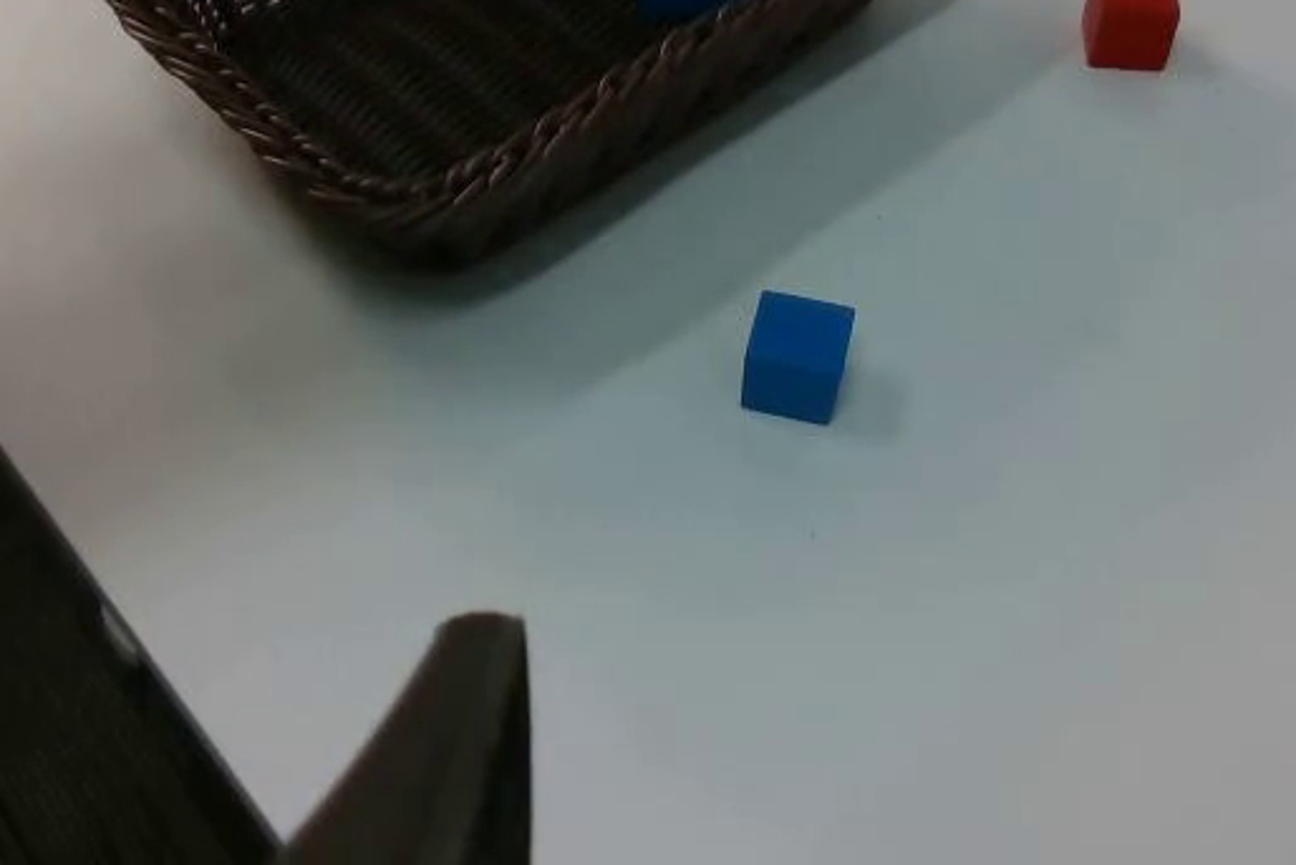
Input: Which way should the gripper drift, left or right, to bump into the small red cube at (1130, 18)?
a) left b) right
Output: b
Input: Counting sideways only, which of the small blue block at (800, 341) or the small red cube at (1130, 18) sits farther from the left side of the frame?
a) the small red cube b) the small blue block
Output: a
